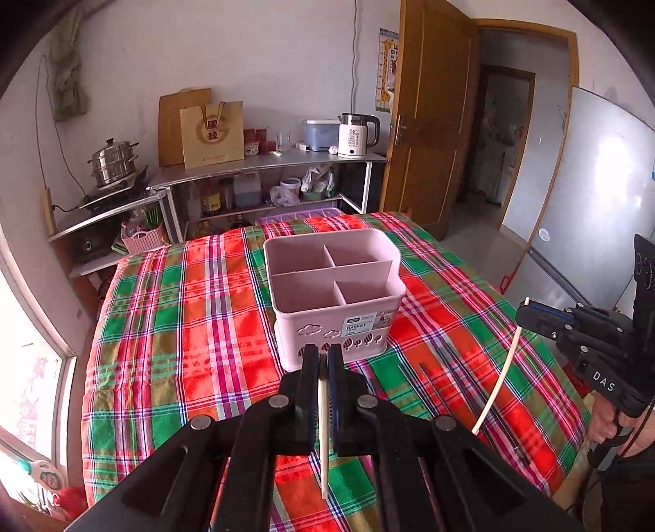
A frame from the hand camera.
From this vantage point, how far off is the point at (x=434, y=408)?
I'd estimate 27.1 centimetres.

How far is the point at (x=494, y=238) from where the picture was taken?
Close to 227.5 centimetres.

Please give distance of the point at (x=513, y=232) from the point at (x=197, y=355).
roughly 316.5 centimetres

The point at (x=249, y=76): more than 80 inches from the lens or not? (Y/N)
N

